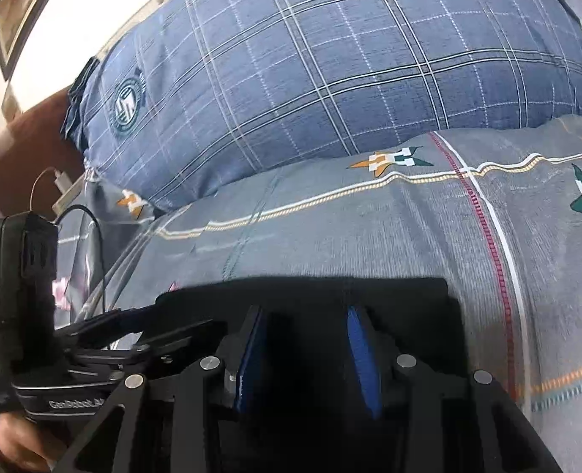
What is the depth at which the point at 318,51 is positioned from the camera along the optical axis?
1.021 ft

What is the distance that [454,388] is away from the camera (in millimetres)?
60

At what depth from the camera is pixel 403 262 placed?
167 millimetres

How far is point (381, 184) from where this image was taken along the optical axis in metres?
0.251

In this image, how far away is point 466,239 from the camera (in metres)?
0.154

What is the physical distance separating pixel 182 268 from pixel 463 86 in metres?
0.450

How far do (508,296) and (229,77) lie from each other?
0.451 m

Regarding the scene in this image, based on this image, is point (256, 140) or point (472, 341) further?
point (256, 140)

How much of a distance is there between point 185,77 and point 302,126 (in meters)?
0.239

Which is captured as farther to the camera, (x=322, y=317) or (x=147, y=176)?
(x=147, y=176)

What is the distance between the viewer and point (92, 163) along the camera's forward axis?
52.7cm

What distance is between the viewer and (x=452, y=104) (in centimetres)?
29.0

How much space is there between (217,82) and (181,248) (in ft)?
0.912

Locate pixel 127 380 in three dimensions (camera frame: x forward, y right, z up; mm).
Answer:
(65, -55, -47)

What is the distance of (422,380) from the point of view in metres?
0.064

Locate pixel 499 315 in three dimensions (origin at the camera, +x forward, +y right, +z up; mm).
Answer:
(109, 119, -45)

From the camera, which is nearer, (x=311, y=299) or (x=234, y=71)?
(x=311, y=299)
